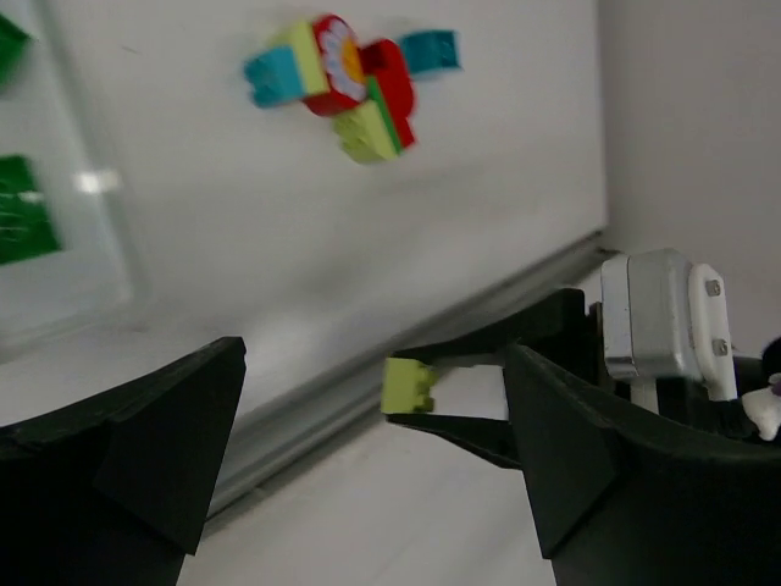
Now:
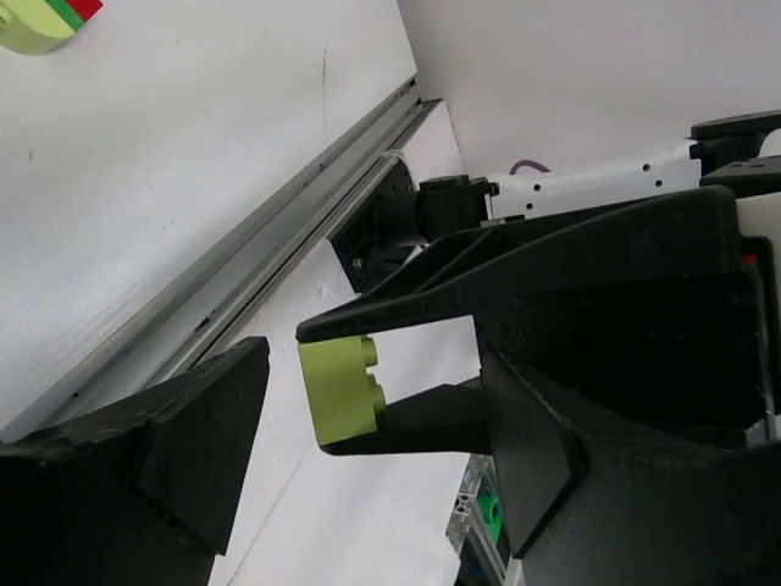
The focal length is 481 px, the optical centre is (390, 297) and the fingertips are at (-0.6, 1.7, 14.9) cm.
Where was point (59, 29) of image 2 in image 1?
[388, 154]
